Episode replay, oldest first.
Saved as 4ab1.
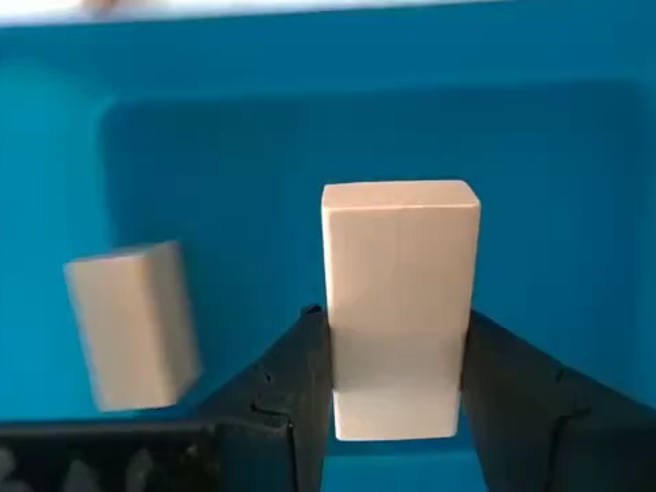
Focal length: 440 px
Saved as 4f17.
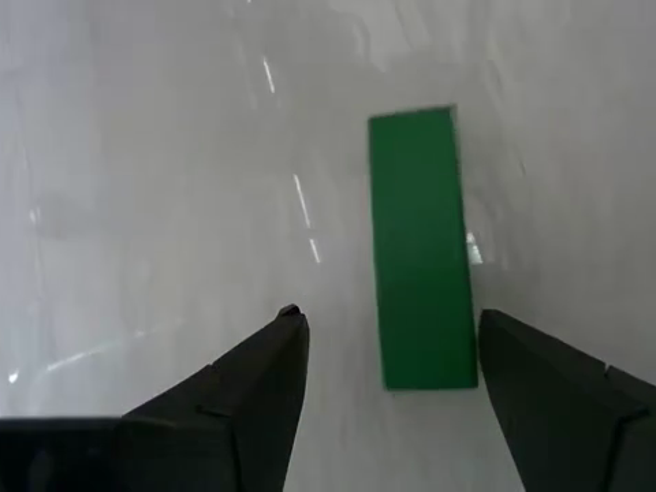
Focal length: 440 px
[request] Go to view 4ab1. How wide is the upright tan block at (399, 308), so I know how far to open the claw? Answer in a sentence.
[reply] The upright tan block at (399, 308) is approximately 29 mm in width.
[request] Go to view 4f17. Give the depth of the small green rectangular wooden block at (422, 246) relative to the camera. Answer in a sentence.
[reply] Relative to the camera, the small green rectangular wooden block at (422, 246) sits at a depth of 115 mm.
